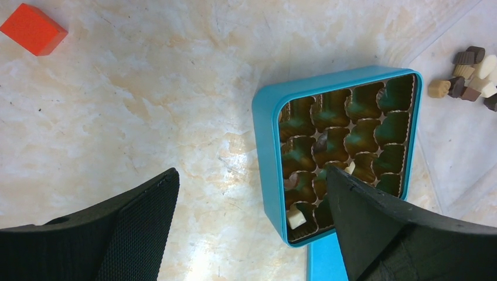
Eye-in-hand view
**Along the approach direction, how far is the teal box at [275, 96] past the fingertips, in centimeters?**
Something like 10.8 centimeters.

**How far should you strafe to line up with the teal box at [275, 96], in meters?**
Probably 0.021 meters to the right.

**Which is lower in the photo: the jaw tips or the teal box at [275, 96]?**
The jaw tips are lower in the photo.

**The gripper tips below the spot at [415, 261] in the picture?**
No.

